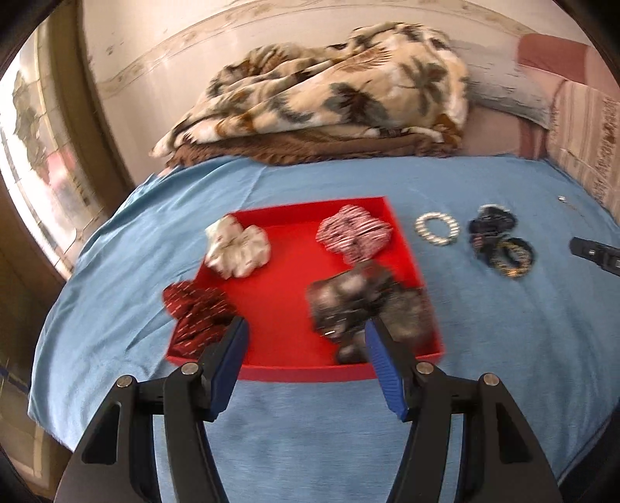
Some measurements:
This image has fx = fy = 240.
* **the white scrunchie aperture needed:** 79 mm
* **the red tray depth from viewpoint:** 256 mm
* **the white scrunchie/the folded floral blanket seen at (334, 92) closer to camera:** the white scrunchie
